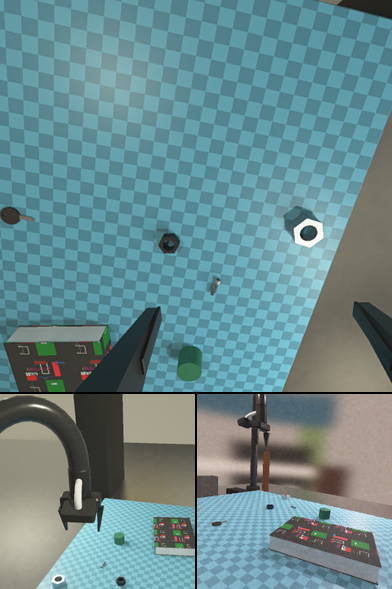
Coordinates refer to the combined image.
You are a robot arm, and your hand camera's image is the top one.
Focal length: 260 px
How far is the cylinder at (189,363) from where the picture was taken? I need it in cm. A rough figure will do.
About 41 centimeters
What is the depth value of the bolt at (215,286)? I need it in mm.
About 390 millimeters
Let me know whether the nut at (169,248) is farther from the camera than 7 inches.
Yes
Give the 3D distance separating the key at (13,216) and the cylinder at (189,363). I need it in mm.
About 340 millimeters
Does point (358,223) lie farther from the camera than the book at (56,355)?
Yes
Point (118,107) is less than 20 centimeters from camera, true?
No
